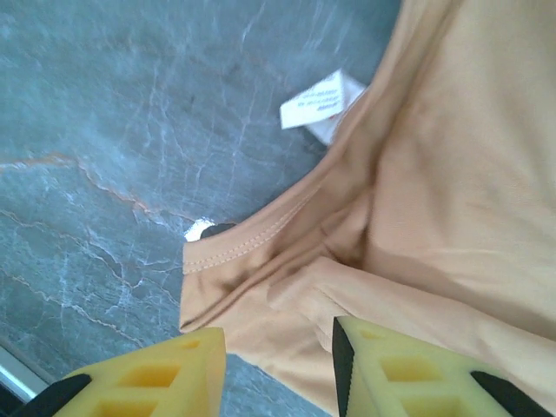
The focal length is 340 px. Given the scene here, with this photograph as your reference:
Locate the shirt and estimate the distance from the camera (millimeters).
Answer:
(452,174), 141 millimeters

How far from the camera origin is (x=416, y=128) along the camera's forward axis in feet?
0.458

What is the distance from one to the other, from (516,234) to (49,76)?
0.730 feet

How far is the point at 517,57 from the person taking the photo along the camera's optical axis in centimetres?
12.9

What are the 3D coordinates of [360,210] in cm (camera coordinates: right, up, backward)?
(3.8, -0.1, -14.9)

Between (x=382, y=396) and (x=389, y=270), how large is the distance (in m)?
0.102

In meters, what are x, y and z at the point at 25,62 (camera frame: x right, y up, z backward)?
(-0.120, 0.071, -0.164)

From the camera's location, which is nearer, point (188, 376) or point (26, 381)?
point (188, 376)

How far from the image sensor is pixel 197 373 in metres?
0.066

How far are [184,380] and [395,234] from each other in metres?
0.112

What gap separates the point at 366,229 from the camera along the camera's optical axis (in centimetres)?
15.0

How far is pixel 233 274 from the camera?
0.155m

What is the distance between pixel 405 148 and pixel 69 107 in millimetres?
157

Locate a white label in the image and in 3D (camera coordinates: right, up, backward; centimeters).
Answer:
(323, 104), at (2.0, 4.2, -13.8)

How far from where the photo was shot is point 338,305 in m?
0.139

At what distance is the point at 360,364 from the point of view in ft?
0.213

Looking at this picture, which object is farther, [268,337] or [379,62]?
[268,337]

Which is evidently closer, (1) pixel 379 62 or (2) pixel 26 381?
(1) pixel 379 62

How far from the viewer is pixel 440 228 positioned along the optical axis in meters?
0.145
